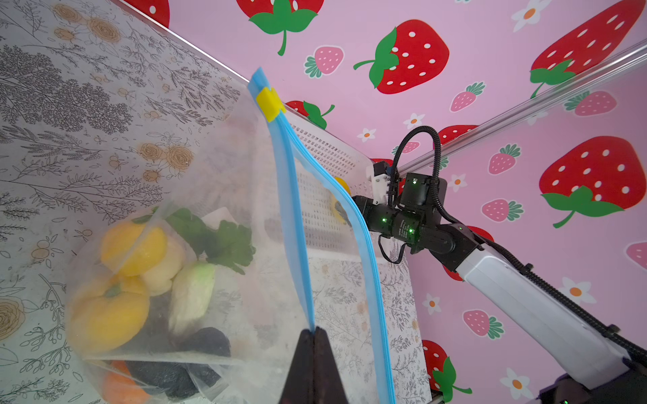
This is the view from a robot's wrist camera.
> Estimate the camera's range to point (x=343, y=370).
(1) 32.9cm
(2) 48.7cm
(3) 72.2cm
(4) 22.2cm
2
> Which one is more in the foreground, point (x=534, y=62) or point (x=441, y=229)?
(1) point (x=534, y=62)
(2) point (x=441, y=229)
2
> Do you think point (x=353, y=19) or point (x=456, y=377) is closer to the camera?
(1) point (x=456, y=377)
(2) point (x=353, y=19)
2
> I'm trying to tell which is farther from the camera, point (x=254, y=41) or point (x=90, y=92).
(1) point (x=90, y=92)
(2) point (x=254, y=41)
2
> need distance point (x=353, y=19) to point (x=456, y=377)
(1) 93.6cm
(2) 50.3cm
1
> how far point (x=90, y=92) from point (x=534, y=62)
(1) 93.3cm
(2) 43.1cm
(3) 201.8cm
(4) 436.3cm
1
